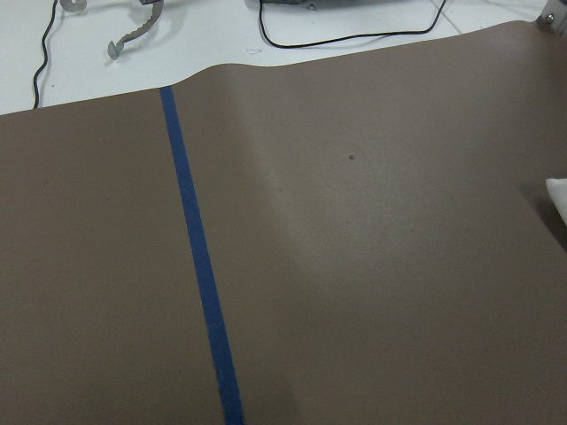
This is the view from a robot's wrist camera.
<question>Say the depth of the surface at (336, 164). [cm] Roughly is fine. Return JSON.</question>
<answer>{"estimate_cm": 30}</answer>
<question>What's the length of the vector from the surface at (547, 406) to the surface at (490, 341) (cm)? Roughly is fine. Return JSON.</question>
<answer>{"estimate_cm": 4}</answer>
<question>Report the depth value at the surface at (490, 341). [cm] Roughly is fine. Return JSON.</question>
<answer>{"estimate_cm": 23}</answer>
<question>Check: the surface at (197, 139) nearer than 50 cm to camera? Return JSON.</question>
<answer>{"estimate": true}</answer>
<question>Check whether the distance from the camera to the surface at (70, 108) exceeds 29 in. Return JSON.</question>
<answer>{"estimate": false}</answer>
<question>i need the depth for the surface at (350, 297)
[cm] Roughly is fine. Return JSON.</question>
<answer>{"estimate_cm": 25}</answer>
